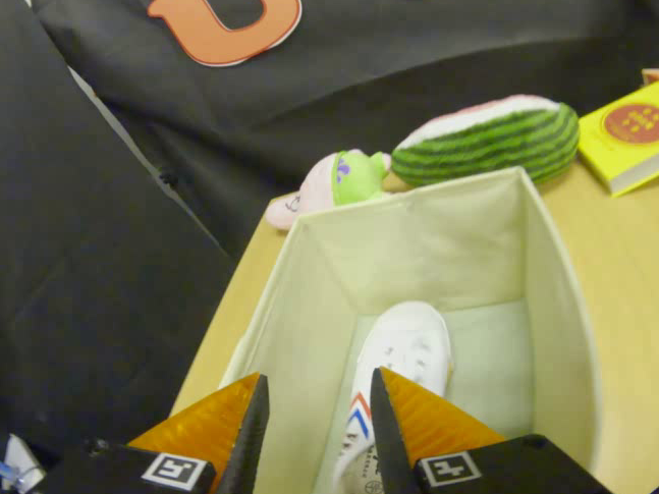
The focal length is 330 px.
The watermelon plush at (487, 141) is how far from the camera? I need it in centimetres. Digits only.
35.0

The surface at (531, 391) is it farther from camera than the pink-green plush toy at (334, 179)?
No.

Pick the nearer of the surface at (396, 66) and the cream fabric storage box at (553, 281).
cream fabric storage box at (553, 281)

In this picture, how far from the camera is the surface at (250, 430)? I need it in centimetres. Digits only.
9.5

Hey, which is nearer the camera, the surface at (187, 426) or the surface at (551, 282)?
surface at (187, 426)

Between the surface at (396, 66) and the watermelon plush at (487, 141), how far is it? I need it in centimetres. Digits only.
31.1

the surface at (350, 182) further than 30 centimetres from cam
Yes.

Does the surface at (498, 247) fall at a range of less than 46 centimetres from the camera?
Yes.

